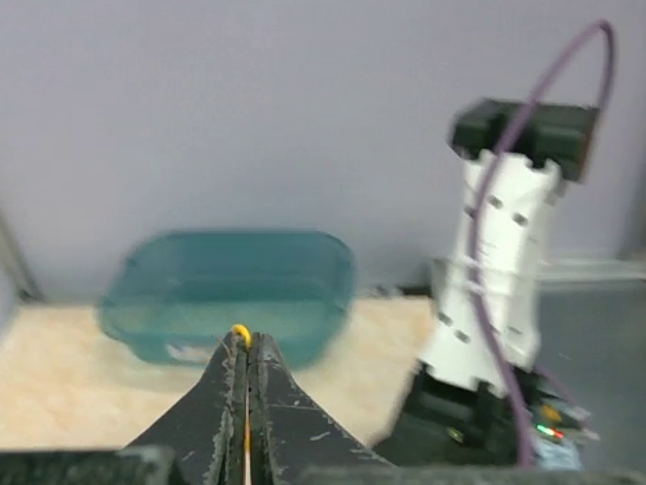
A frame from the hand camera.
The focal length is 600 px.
Input: Guess how far the point at (47, 331) is from the lens. [centimetres]
Output: 94.7
Input: Is the distance from the camera to the point at (300, 424) smaller than the distance from the camera to the point at (191, 239)?
Output: Yes.
Input: Give me the direct distance from the point at (300, 424) to the point at (96, 238). [centimetres]
Output: 98.3
Input: quick check: the point at (224, 136) or the point at (107, 285) closer to cam?
Output: point at (224, 136)
Input: Less than 140 centimeters from the camera: is that where the point at (97, 259) is?
Output: Yes.
